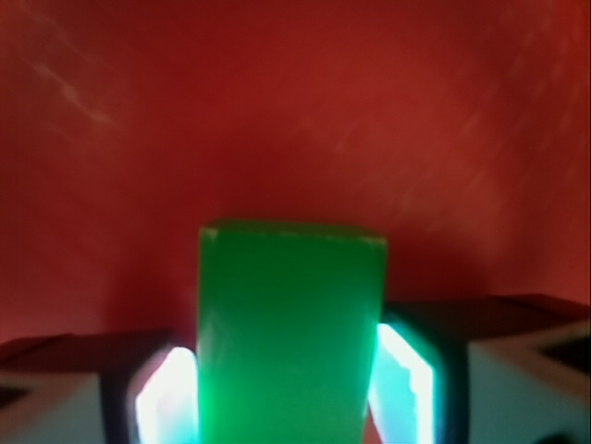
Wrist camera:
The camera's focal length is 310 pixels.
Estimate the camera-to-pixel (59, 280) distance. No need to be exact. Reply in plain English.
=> Looks like 73 millimeters.
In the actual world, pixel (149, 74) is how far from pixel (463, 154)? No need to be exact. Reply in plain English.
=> Somewhere around 73 millimeters.
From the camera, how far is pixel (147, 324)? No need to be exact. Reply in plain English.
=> 75 millimeters or so.
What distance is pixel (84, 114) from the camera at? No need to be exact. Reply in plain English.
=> Roughly 66 millimeters.
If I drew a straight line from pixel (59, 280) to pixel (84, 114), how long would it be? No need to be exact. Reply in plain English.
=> Somewhere around 41 millimeters.
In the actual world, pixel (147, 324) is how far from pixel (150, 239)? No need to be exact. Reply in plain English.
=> I get 22 millimeters.
